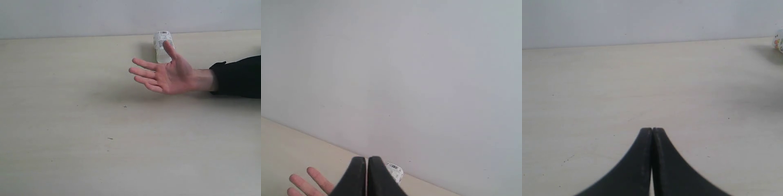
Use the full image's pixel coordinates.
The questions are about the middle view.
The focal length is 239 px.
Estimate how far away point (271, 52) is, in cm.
83.8
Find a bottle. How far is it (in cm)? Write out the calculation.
Position in the image: (395, 171)
Edges: (390, 162), (401, 179)
Size in pixels = sqrt((401 - 390)**2 + (179 - 162)**2) = 20 px
Physical size ~ 5.3 cm
Distance = focal length * physical size / size in pixels = 239 * 5.3 / 20 = 63.3 cm
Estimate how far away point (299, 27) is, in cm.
76.8
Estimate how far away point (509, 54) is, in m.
0.563
